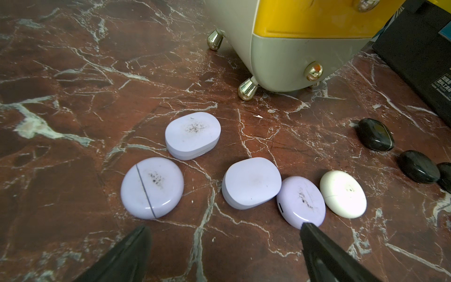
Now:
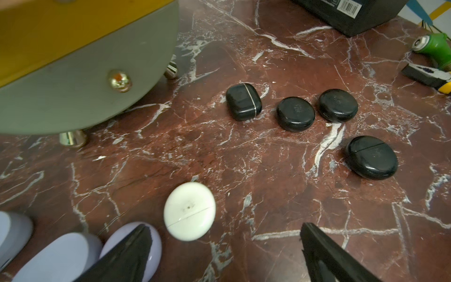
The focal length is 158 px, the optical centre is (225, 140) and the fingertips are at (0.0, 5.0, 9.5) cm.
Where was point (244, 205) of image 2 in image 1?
[376, 215]
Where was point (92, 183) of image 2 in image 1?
[254, 132]
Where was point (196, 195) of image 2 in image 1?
[354, 184]
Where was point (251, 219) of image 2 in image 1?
[383, 228]
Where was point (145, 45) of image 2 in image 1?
[336, 57]
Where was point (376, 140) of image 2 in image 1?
out of view
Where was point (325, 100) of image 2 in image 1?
[446, 169]
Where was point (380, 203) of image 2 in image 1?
out of view
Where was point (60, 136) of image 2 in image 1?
[243, 85]
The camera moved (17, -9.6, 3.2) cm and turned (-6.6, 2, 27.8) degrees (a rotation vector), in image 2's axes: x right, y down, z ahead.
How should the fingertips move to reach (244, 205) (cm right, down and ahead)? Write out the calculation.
In image 1: (376, 215)
Lens distortion: small
With the camera's turn undone = (376, 215) rotated by (6.6, -2, -27.8) degrees = (375, 120)
Parallax in x = 375 - 244 = 131 px
Pixels from centre = 375 - 225 = 150 px
Depth = (focal length · move right - pixels from centre · move ahead) / parallax = (158 · 17 - 150 · 3.2) / 131 = (2686 - 480) / 131 = 2206 / 131 = 16.8 cm
Right of the camera ≈ 2.1 cm
Down from the camera ≈ 6.6 cm
Offset = (right, down, depth) - fingertips = (2.1, 6.6, 16.8) - (0.0, 5.0, 9.5) = (2.1, 1.6, 7.3) cm
Would closing now pinch that exact spot? no
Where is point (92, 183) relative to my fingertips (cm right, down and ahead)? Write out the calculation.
In image 1: (254, 132)
Lens distortion: small
With the camera's turn undone = (254, 132) rotated by (6.6, -2, -27.8) degrees = (237, 103)
Parallax in x = 237 - 92 = 145 px
Pixels from centre = 237 - 225 = 12 px
Depth = (focal length · move right - pixels from centre · move ahead) / parallax = (158 · 17 - 12 · 3.2) / 145 = (2686 - 38.4) / 145 = 2647.6 / 145 = 18.3 cm
Right of the camera ≈ -15.4 cm
Down from the camera ≈ 4.7 cm
Offset = (right, down, depth) - fingertips = (-15.4, 4.7, 18.3) - (0.0, 5.0, 9.5) = (-15.4, -0.3, 8.8) cm
Would closing now pinch that exact spot? no
